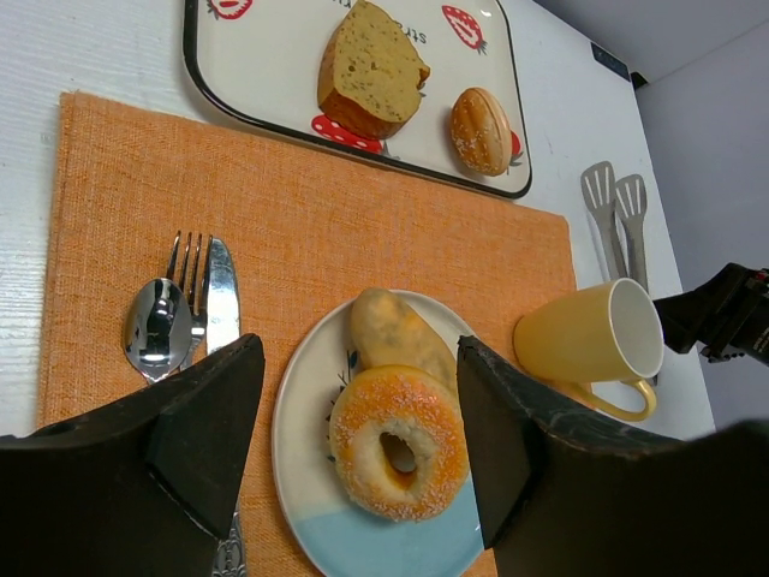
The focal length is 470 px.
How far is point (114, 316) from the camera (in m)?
0.25
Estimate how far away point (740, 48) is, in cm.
70.5
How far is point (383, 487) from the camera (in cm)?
27.4
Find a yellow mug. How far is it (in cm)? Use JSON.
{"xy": [589, 348], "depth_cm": 36.8}
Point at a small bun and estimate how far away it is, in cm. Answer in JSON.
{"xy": [481, 130], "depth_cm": 42.4}
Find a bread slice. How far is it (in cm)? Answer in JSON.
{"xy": [367, 67], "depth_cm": 38.3}
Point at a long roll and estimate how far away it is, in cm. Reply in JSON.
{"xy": [403, 337], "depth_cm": 30.8}
